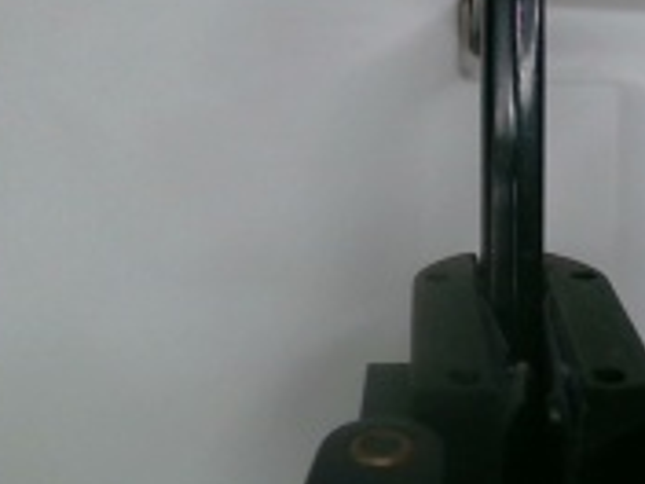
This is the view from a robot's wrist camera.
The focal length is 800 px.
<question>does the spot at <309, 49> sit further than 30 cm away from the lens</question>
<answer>no</answer>
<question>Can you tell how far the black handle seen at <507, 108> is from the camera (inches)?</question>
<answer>3.5 in</answer>
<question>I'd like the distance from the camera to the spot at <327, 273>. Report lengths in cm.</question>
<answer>15.6 cm</answer>
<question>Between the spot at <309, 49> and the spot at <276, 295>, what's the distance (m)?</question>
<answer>0.047 m</answer>
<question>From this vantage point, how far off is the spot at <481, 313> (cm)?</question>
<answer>9.1 cm</answer>
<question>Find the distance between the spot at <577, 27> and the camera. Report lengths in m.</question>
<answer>0.157 m</answer>
